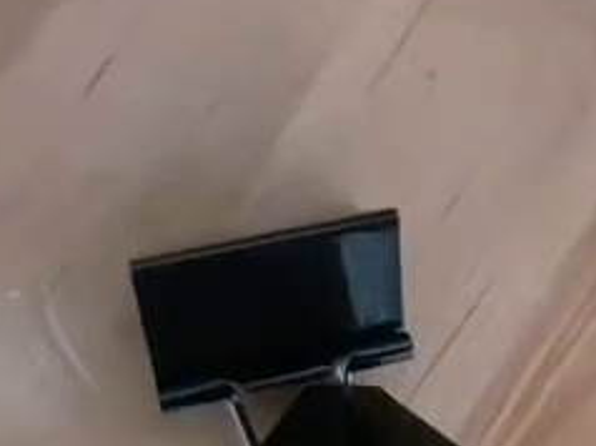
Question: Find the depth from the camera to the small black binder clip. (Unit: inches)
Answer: ~3.9 inches

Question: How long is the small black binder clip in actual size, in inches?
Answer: ~1.2 inches

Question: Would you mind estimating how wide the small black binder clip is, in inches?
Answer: ~0.7 inches

